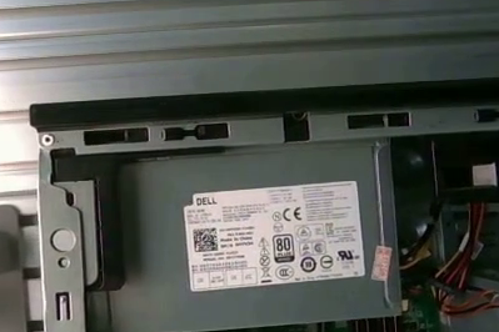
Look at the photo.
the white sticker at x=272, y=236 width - 4.2 centimetres
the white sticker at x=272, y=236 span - 7.8 centimetres
